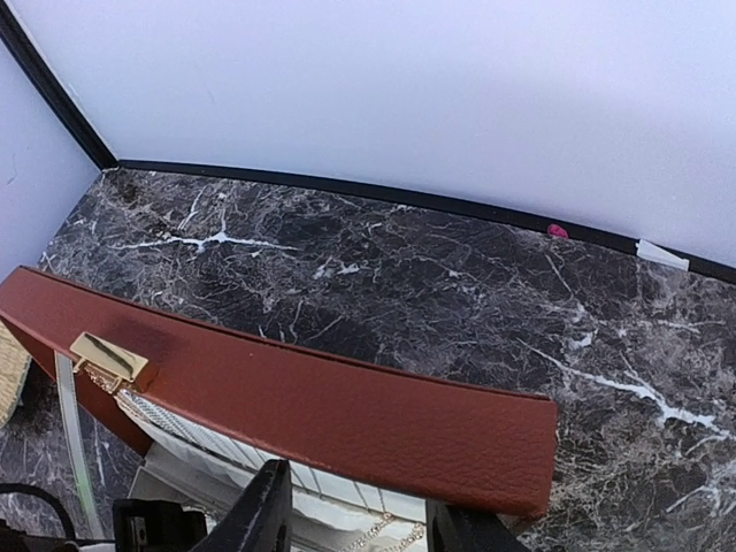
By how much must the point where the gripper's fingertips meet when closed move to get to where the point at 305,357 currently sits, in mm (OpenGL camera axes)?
(-14, 31, -7)

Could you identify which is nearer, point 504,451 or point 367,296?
point 504,451

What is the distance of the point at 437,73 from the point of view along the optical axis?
0.954ft

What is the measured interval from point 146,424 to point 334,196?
0.972 feet

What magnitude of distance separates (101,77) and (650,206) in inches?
27.31

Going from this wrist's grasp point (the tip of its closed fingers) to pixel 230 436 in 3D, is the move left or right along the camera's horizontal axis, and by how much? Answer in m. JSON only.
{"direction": "left", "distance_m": 0.031}

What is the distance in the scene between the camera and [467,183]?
385 mm

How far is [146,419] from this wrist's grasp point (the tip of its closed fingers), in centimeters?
16.8

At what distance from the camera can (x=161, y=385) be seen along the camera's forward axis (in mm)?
96

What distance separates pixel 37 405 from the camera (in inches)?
13.92

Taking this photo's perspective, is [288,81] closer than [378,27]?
No

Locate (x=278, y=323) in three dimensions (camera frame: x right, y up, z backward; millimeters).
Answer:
(-71, -42, -352)

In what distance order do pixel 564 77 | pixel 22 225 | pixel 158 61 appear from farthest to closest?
pixel 22 225 → pixel 158 61 → pixel 564 77

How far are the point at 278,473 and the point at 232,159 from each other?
0.49m

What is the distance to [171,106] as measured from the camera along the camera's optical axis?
443mm

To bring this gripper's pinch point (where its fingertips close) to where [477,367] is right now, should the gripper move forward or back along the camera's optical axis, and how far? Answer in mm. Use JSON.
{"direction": "forward", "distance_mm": 202}

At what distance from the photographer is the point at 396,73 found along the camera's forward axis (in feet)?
1.00

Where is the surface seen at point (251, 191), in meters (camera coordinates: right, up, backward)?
(-0.127, 0.102, -0.454)

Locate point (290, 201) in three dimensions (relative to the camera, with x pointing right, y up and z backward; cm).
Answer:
(-7.5, 8.4, -42.9)

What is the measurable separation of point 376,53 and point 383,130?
0.09 meters

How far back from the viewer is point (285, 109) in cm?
38.9

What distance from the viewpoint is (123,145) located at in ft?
1.88

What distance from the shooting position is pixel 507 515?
66 millimetres

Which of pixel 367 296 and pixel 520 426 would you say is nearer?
pixel 520 426

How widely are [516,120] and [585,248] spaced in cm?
13.6

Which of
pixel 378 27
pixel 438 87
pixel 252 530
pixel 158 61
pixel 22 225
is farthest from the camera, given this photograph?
pixel 22 225

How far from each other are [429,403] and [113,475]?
368 millimetres
